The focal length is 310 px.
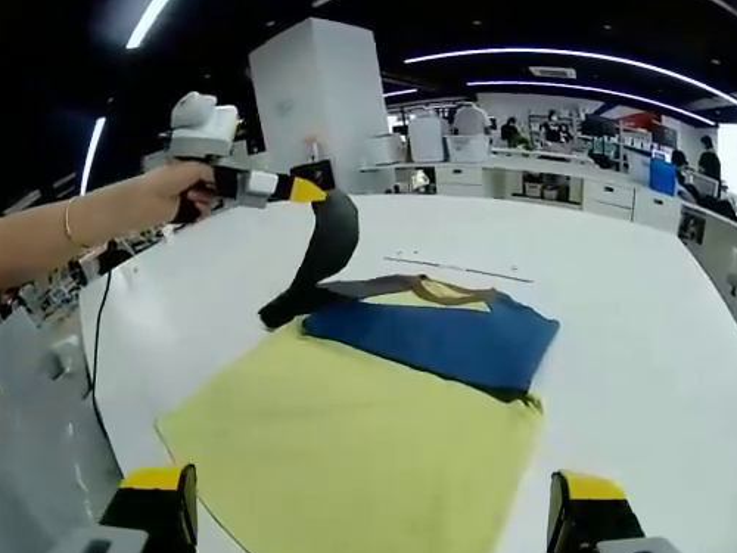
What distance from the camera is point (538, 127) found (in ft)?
16.247

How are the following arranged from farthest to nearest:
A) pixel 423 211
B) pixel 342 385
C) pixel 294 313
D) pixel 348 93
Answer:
1. pixel 348 93
2. pixel 423 211
3. pixel 294 313
4. pixel 342 385

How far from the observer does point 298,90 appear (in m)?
2.667

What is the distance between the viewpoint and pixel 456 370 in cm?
30.1

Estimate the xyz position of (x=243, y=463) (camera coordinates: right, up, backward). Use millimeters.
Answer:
(-115, -166, -228)

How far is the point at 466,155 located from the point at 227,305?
2228mm

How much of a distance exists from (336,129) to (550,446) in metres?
3.018

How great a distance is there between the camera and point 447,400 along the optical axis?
0.270 meters

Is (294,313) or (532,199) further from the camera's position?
(532,199)

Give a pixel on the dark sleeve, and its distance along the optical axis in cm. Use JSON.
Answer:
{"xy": [323, 251], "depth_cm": 34.7}

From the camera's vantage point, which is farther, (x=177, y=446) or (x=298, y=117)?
(x=298, y=117)

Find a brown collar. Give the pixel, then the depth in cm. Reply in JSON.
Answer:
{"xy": [434, 291], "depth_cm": 45.8}

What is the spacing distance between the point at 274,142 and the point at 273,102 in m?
0.465

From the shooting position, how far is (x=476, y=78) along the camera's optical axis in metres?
5.445

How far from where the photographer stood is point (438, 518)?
16.5 centimetres

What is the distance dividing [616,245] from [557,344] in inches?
18.72

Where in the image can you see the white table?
[647, 347]

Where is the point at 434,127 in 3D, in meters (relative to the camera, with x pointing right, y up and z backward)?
(0.518, 1.225, -2.283)

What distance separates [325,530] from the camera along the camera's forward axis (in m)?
0.167

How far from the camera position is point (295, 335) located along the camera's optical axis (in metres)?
0.410

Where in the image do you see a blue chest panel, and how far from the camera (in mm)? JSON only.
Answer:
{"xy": [434, 335], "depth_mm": 363}
